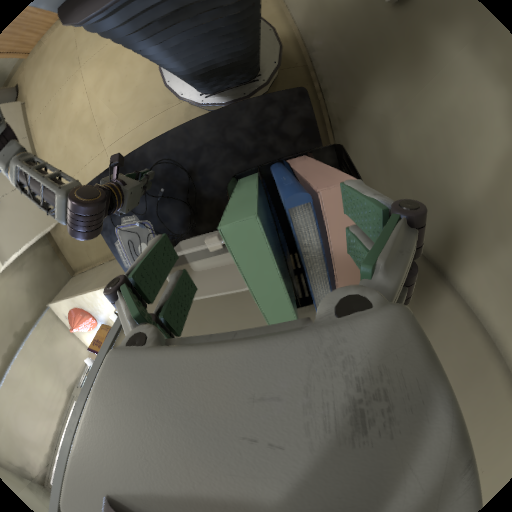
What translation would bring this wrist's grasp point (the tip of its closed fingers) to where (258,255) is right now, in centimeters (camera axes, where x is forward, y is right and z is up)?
(15.0, 0.1, -0.8)

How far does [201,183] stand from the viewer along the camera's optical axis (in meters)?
0.53

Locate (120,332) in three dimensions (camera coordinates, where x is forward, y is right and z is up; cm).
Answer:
(63.4, -52.6, -29.7)

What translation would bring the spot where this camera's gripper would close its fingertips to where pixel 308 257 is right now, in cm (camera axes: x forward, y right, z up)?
(16.2, 7.5, -1.1)

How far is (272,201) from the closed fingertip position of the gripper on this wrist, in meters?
0.45

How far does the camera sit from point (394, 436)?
0.048ft

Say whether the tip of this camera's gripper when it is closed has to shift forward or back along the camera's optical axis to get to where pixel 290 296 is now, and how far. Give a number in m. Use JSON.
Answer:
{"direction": "forward", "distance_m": 0.214}

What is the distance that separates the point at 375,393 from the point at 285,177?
13.30 inches

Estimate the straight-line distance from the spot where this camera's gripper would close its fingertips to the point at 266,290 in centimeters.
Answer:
19.5

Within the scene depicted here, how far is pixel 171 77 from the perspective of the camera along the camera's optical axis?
64.3 cm

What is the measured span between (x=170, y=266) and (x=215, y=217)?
48.1cm

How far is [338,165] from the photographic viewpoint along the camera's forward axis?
488 mm

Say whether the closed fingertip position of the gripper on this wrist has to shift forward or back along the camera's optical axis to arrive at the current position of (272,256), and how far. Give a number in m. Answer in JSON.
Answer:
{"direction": "forward", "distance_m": 0.150}

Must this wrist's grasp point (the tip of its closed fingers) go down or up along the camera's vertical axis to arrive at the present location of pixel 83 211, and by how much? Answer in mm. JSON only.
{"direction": "up", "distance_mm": 58}

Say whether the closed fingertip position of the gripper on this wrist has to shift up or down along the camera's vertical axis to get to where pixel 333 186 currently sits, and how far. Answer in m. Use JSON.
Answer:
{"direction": "up", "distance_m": 0.075}

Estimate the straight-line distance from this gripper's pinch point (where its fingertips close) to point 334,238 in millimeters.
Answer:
170

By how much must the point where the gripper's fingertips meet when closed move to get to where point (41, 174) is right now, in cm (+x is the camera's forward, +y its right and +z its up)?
(6.9, -38.7, 13.8)

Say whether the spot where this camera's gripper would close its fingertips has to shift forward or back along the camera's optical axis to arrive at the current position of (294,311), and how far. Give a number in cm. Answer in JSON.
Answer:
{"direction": "forward", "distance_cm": 21.1}

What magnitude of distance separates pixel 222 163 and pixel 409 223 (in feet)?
1.70

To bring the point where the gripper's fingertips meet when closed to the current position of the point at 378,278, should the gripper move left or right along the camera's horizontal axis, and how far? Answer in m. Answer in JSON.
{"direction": "right", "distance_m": 0.030}
